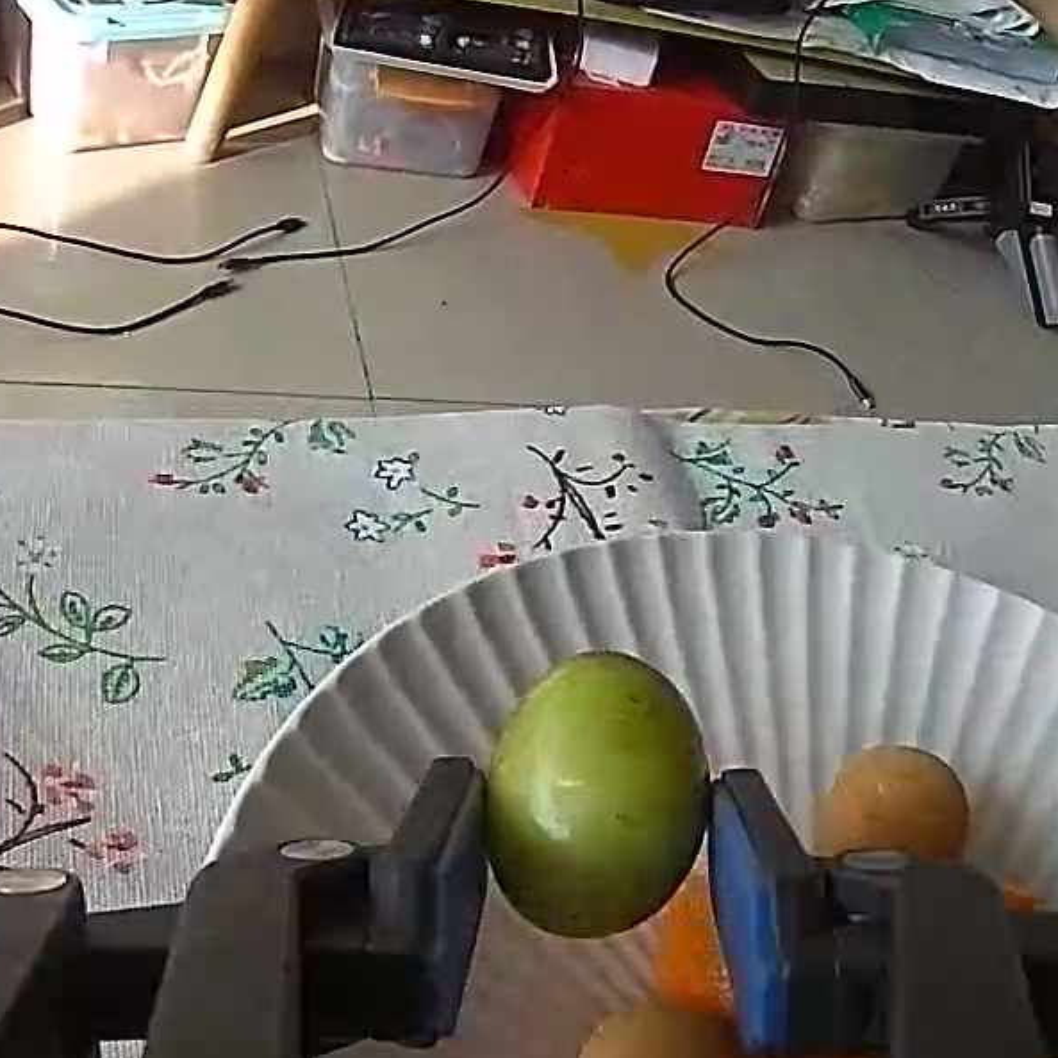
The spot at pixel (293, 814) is 1.4 inches above the table.
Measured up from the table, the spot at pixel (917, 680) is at 1.0 inches.
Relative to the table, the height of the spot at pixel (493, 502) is 0.0 inches.
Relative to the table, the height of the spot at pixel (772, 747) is 0.8 inches.
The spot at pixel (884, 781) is 1.3 inches above the table.
